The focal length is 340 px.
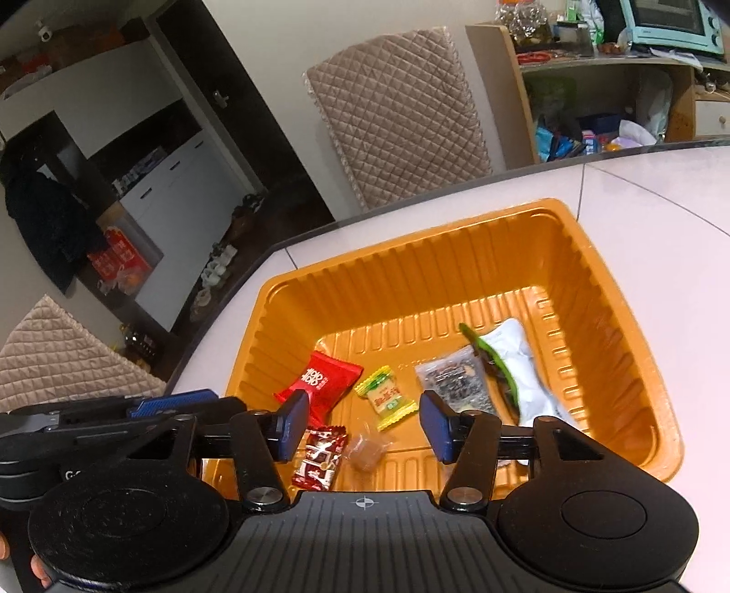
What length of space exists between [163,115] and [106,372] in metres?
2.35

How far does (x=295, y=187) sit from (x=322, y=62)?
206.0 centimetres

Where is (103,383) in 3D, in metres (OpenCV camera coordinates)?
(-0.674, 0.175, 0.679)

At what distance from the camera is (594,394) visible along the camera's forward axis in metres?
0.17

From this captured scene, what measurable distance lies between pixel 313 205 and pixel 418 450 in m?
2.33

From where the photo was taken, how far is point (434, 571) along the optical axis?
39mm

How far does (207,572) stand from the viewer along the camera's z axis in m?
0.04

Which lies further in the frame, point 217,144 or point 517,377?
point 217,144

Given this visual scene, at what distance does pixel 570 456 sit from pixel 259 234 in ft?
8.48

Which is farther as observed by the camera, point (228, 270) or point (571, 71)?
point (228, 270)

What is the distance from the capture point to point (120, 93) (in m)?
1.54

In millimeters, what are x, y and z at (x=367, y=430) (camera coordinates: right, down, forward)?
(2, 85, 245)

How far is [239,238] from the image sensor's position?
2.51 meters

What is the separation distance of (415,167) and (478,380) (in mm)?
889

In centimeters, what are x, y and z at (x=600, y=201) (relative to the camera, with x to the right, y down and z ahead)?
(26.0, -12.7, 29.5)

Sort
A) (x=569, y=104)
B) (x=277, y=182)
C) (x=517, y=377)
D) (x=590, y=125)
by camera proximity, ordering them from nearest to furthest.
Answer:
(x=517, y=377) → (x=590, y=125) → (x=569, y=104) → (x=277, y=182)

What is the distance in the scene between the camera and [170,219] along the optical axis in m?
2.02

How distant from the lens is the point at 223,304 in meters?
0.47

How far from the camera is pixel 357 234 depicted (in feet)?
1.42

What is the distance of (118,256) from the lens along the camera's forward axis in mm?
1773

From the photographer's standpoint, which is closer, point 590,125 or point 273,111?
point 590,125

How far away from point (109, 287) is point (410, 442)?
234.6 centimetres

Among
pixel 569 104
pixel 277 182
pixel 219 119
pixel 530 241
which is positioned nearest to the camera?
pixel 530 241
